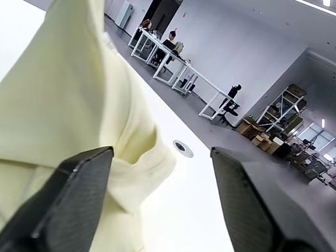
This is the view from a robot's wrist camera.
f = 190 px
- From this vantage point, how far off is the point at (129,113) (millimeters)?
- 125 millimeters
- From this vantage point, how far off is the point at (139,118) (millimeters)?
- 132 millimeters
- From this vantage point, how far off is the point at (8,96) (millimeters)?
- 135 millimeters
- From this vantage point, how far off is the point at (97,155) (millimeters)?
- 83 millimeters
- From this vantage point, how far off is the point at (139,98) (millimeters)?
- 131 millimeters
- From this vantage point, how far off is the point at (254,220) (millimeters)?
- 60 millimeters
